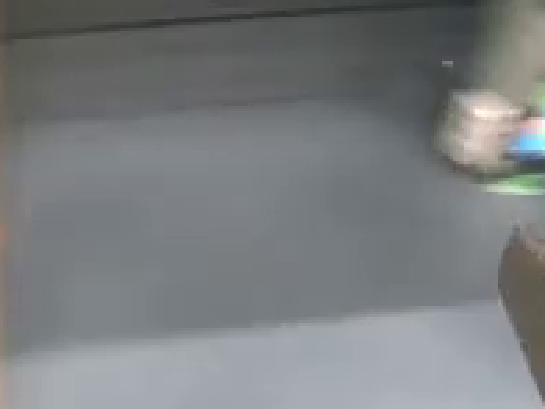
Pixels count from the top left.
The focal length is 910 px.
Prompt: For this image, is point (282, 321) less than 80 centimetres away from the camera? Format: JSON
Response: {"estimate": true}

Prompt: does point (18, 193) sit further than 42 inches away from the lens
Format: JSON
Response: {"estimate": false}

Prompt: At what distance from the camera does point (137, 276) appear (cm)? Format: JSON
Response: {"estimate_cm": 41.2}

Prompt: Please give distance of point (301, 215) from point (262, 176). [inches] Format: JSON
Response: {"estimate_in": 1.3}

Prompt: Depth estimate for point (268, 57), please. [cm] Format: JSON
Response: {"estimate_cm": 53.4}

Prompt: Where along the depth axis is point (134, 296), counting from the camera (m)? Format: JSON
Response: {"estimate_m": 0.403}

